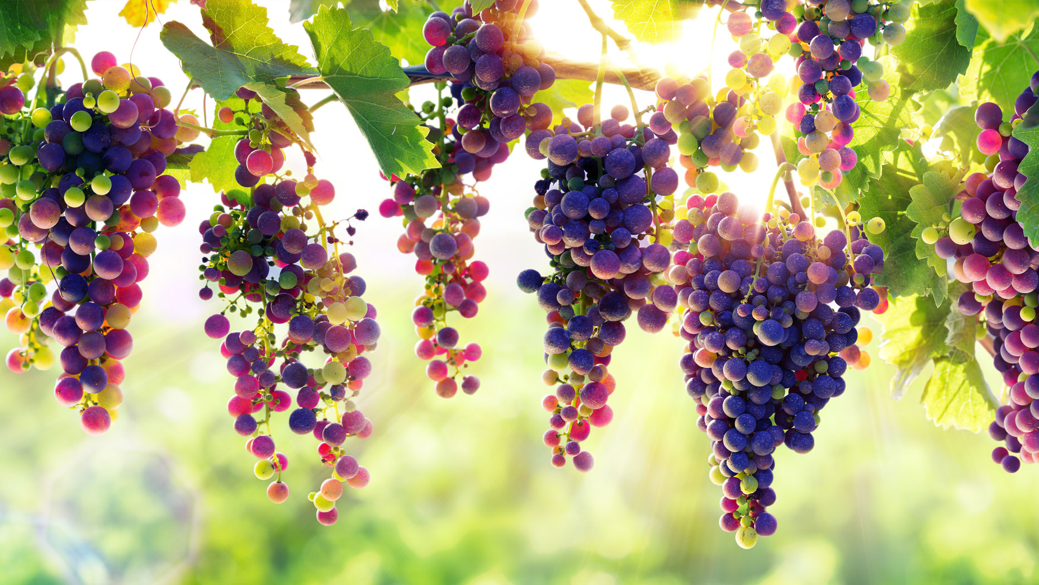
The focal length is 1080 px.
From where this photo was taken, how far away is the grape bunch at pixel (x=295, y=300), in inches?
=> 24.0 in
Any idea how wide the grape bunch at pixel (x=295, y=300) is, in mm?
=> 97 mm
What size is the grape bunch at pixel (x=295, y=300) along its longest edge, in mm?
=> 245 mm
